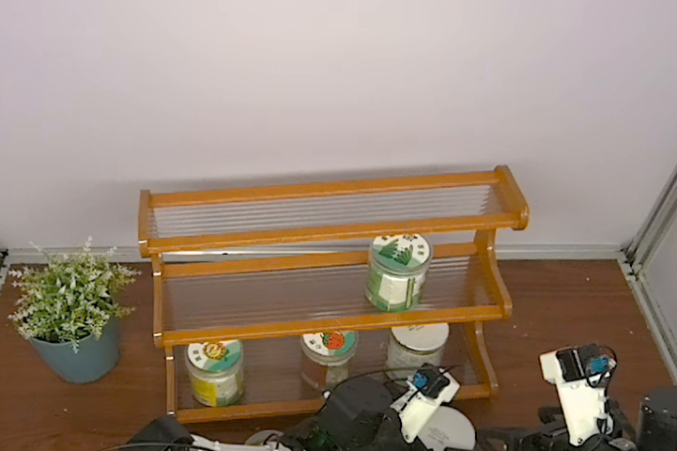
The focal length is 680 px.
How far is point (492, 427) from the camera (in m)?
0.694
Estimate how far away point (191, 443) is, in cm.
57.7
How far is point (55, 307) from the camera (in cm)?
94.0
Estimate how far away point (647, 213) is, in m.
1.195
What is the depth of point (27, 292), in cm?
95.3
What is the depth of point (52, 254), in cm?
99.0
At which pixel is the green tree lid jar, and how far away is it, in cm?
(395, 274), 90.4 cm
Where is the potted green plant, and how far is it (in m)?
(69, 308), 0.965 m
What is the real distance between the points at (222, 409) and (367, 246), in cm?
31.7
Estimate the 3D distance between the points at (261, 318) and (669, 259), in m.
0.780
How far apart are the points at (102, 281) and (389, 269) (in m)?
0.403
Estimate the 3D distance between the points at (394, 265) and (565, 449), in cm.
34.0
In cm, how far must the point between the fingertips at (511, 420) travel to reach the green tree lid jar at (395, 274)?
25.2
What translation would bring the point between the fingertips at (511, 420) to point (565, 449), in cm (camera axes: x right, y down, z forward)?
1.6, 1.1, -10.3
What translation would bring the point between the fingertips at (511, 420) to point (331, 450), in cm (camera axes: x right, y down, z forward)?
-19.6, 3.5, 0.8
